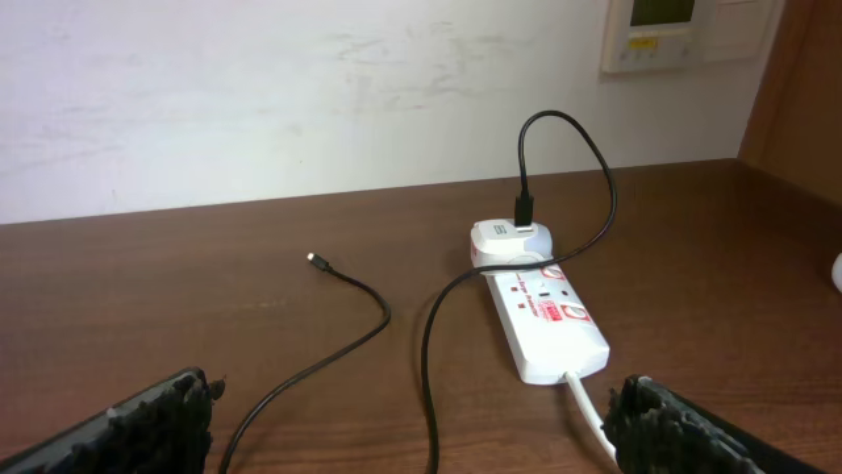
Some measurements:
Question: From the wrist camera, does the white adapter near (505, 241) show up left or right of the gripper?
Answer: Right

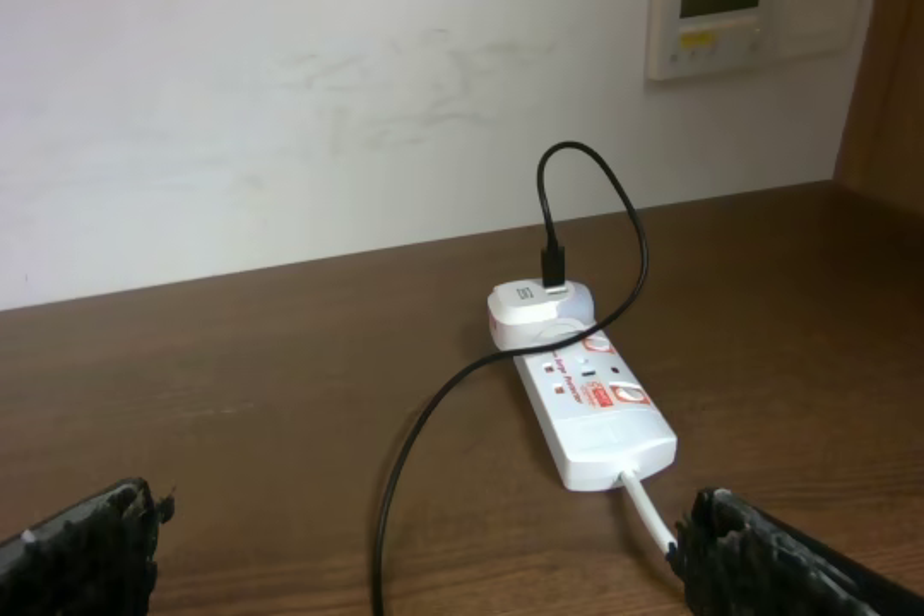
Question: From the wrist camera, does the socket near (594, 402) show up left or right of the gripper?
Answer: Right

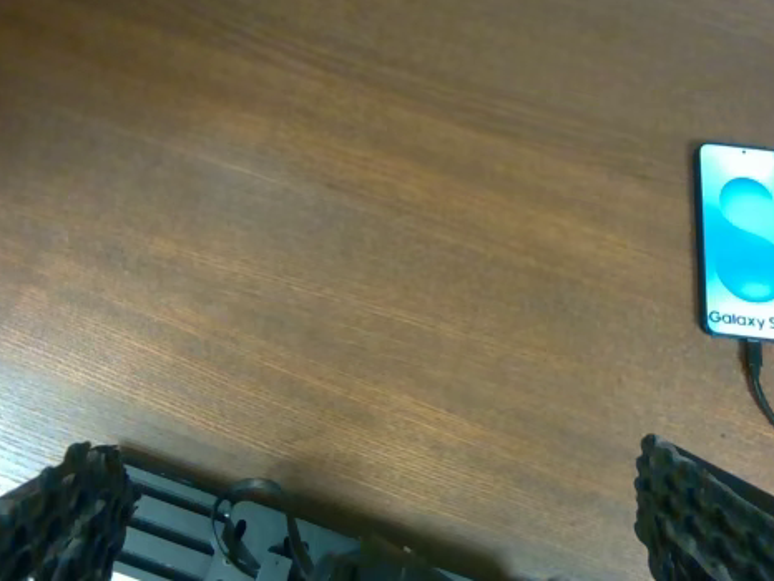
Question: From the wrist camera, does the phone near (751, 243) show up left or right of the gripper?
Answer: Right

